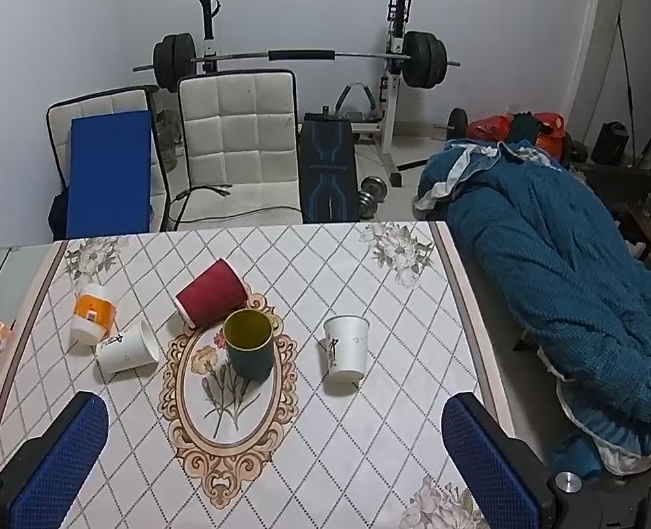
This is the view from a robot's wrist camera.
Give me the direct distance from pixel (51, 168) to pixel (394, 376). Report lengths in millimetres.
1375 mm

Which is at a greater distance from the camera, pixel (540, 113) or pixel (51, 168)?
pixel (540, 113)

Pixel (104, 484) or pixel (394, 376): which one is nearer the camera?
pixel (104, 484)

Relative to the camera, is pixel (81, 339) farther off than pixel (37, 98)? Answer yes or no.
no

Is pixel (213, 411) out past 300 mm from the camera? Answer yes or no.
yes

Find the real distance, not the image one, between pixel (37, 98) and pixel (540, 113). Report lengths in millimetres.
2872 mm

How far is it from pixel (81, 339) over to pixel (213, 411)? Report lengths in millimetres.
274 mm

